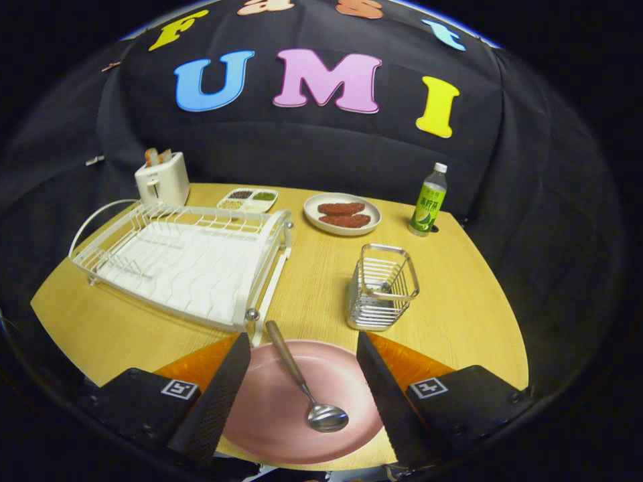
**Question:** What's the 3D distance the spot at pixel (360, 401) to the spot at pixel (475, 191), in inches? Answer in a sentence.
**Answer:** The vector from the spot at pixel (360, 401) to the spot at pixel (475, 191) has a length of 39.5 in.

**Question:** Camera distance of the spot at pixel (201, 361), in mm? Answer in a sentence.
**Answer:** The spot at pixel (201, 361) is at a depth of 86 mm.

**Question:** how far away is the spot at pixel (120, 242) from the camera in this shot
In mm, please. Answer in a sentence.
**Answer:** The depth of the spot at pixel (120, 242) is 384 mm.

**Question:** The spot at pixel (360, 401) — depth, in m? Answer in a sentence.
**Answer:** The spot at pixel (360, 401) lies at roughly 0.186 m from the camera.

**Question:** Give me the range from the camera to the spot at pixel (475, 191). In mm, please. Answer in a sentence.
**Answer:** From where the picture was taken, the spot at pixel (475, 191) is about 789 mm away.

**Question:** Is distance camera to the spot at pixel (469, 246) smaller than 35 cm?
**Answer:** no

